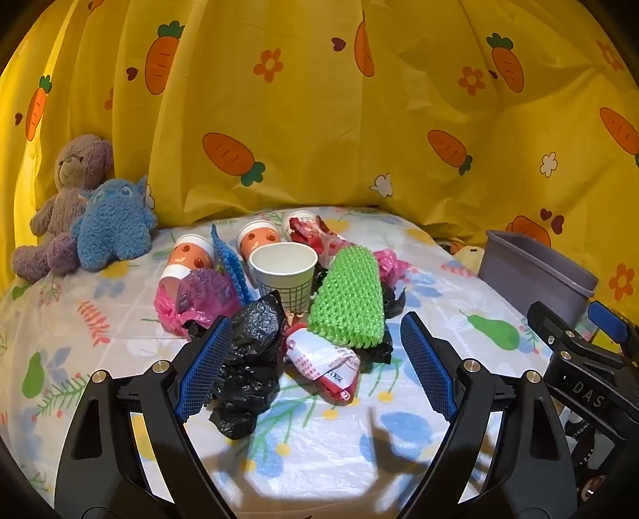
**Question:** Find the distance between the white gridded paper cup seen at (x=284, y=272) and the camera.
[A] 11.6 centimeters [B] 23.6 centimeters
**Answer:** [B]

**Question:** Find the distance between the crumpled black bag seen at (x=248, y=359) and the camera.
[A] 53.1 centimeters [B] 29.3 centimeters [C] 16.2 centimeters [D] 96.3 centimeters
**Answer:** [C]

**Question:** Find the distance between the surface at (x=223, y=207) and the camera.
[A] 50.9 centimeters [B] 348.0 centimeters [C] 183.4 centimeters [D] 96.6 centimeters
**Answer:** [A]

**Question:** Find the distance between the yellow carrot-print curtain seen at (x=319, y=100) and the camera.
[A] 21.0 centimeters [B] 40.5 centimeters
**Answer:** [B]

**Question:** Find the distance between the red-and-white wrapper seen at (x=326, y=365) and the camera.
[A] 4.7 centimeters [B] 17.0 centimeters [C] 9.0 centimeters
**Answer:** [B]

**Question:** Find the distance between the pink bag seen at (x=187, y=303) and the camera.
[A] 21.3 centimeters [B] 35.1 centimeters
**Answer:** [A]

